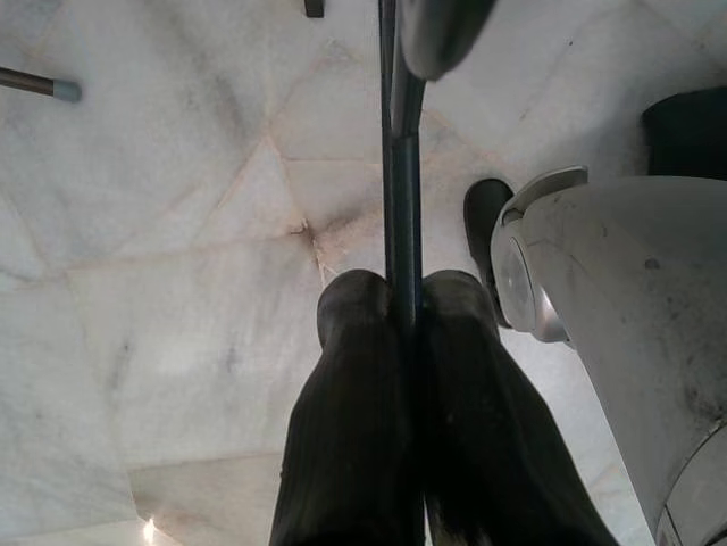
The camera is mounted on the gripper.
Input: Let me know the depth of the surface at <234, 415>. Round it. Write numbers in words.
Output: Sixty-seven centimetres.
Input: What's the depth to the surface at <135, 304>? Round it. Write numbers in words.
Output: Sixty-six centimetres.
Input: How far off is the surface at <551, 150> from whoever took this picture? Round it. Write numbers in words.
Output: Fifty-six centimetres.
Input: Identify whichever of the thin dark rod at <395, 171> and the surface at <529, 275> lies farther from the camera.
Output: The surface at <529, 275>.
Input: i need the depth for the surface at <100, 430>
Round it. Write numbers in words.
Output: Sixty-nine centimetres.
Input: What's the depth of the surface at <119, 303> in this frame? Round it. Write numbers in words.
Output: Sixty-six centimetres.
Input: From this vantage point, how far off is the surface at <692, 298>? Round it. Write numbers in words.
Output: Thirteen centimetres.
